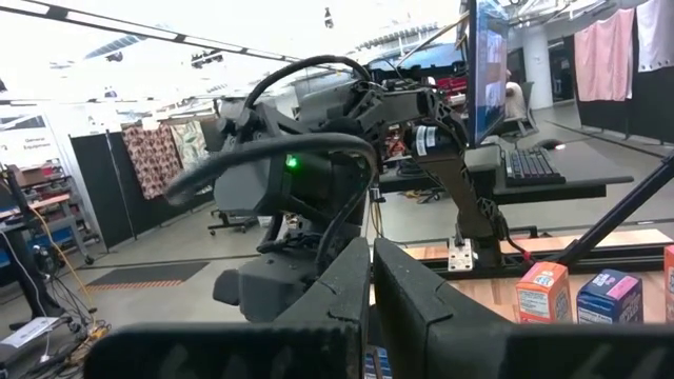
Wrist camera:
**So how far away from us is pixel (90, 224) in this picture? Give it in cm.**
471.7 cm

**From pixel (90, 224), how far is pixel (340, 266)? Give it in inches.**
229.1 in

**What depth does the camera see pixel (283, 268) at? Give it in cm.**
23.1 cm

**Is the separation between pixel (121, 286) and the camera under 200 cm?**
no

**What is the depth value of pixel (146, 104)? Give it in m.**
5.398 m

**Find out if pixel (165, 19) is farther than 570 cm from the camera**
no

